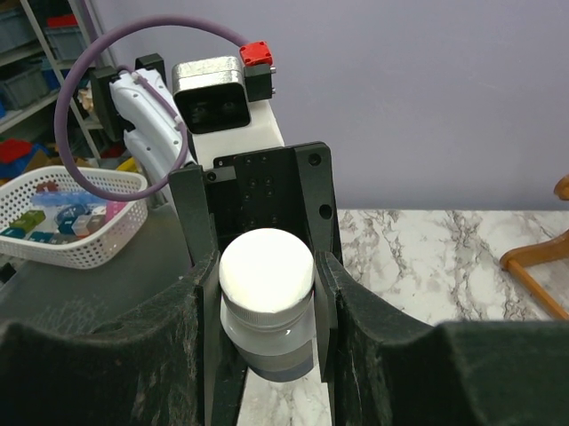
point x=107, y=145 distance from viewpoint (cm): 263.3
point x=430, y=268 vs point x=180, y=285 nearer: point x=180, y=285
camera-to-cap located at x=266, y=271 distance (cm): 13.7
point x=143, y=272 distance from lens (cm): 64.4
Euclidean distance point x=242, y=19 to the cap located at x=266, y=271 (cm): 56.0
